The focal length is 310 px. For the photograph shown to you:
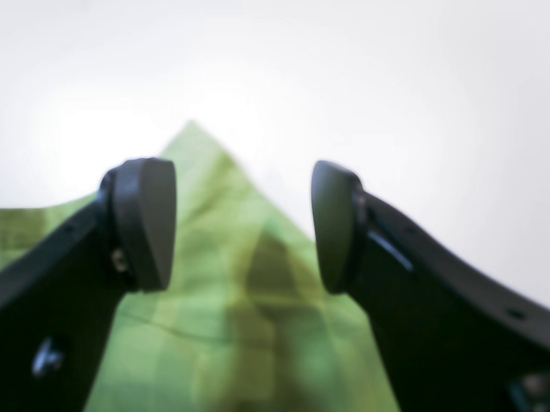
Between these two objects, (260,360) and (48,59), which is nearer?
(260,360)

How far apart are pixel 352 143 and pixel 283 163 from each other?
0.037 meters

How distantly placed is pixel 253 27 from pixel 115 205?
157mm

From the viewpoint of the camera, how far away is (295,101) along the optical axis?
17.4cm

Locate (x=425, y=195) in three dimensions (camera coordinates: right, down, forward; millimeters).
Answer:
(73, -5, 162)

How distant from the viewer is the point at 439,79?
18.0cm

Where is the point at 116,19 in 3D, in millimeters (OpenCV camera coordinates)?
(-98, -116, 184)

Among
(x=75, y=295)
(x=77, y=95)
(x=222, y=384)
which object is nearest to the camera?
(x=75, y=295)

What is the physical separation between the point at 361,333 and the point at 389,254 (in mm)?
84

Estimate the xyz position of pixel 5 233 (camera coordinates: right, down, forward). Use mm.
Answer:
(-140, 14, 148)

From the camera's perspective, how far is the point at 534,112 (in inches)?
6.92

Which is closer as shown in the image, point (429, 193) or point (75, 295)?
point (75, 295)

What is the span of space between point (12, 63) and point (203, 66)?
0.390 ft

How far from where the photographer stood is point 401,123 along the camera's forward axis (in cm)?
17.2

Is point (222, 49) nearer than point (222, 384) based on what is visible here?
No

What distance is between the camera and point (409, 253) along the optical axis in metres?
0.070

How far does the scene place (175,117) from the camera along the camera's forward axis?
6.68 inches

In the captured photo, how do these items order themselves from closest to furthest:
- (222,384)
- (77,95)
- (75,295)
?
1. (75,295)
2. (222,384)
3. (77,95)

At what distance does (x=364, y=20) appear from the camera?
18.9cm

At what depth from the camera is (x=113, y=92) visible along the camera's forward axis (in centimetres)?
17.2

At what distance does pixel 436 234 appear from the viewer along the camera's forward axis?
15.7 centimetres

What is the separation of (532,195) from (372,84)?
0.311ft

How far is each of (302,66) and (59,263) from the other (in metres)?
0.161
